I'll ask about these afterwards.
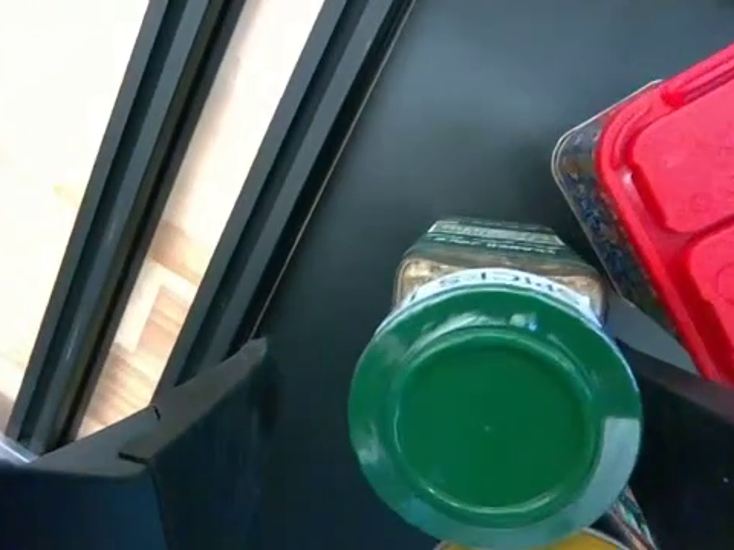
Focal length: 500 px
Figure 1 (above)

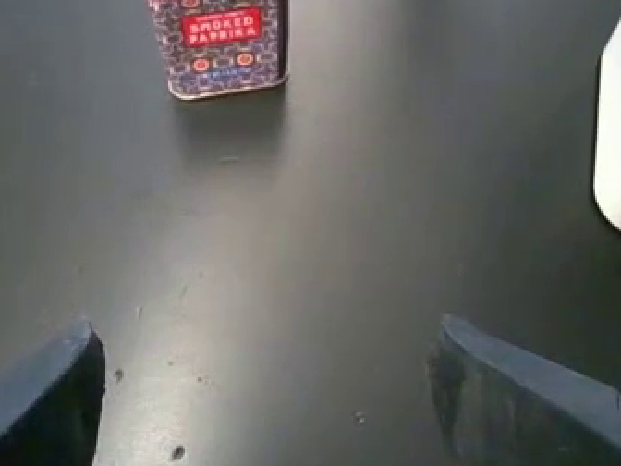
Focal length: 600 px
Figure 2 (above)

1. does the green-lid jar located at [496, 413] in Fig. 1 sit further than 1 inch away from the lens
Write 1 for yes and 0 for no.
1
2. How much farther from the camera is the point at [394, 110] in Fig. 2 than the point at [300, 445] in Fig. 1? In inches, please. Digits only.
4.6
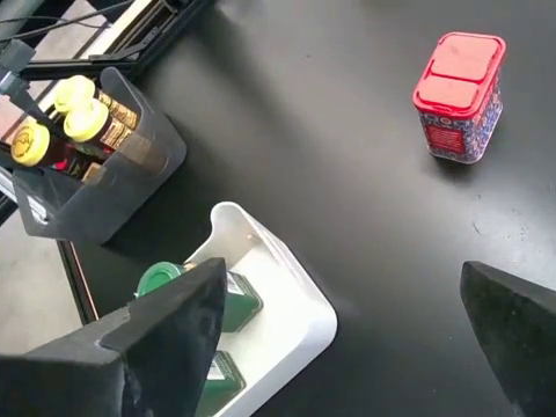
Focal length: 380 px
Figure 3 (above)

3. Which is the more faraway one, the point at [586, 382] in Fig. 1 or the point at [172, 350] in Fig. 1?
point at [172, 350] in Fig. 1
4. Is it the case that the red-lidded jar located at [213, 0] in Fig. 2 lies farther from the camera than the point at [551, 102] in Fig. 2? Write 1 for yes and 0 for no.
0
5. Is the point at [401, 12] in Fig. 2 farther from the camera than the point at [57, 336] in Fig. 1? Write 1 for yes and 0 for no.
1
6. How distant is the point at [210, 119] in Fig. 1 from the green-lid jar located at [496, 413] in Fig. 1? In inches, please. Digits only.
6.3
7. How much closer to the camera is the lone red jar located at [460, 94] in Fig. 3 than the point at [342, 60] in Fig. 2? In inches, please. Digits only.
3.6
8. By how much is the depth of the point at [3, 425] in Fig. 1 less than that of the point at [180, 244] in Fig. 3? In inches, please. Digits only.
8.2
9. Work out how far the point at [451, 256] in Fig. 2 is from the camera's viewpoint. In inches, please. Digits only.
11.7
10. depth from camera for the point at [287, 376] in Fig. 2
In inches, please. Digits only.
10.6
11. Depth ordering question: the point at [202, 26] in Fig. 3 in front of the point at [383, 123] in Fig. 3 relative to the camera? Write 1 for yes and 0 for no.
0
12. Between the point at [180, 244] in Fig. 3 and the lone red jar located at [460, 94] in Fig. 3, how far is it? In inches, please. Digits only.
13.2
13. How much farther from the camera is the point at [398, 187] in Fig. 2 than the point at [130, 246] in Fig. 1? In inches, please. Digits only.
4.3
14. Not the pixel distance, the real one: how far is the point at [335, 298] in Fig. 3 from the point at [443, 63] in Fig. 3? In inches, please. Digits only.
8.3
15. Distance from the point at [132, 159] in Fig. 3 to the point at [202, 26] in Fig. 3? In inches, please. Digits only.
10.5
